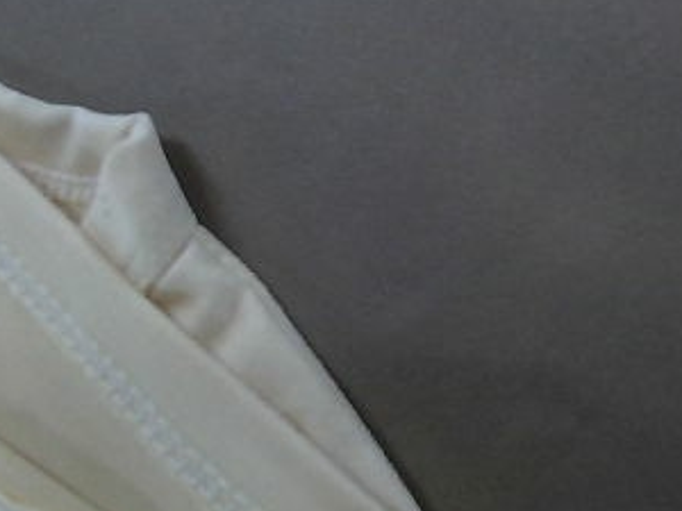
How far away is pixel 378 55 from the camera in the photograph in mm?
179

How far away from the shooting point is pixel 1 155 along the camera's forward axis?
21.1 centimetres

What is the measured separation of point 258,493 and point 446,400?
3.9 centimetres

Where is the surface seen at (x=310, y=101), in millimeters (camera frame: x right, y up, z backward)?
(-5, 27, -184)

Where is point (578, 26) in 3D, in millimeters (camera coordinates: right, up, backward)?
(38, 37, -167)

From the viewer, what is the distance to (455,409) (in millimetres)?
176

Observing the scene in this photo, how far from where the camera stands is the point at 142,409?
19.6 cm

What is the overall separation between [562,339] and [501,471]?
24 mm

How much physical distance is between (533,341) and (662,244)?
2.6cm

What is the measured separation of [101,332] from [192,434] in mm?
27

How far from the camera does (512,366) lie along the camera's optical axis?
172mm

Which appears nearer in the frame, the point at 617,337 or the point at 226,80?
the point at 617,337

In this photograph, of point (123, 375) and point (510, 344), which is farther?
point (123, 375)

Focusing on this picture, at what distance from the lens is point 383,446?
18.4 cm

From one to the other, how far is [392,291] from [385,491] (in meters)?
0.04

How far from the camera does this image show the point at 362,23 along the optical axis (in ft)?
0.59

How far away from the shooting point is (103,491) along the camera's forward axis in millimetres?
199

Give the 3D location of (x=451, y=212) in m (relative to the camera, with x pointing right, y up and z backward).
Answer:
(0.019, 0.007, -0.176)

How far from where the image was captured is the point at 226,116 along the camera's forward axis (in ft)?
0.63

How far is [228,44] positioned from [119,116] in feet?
0.09
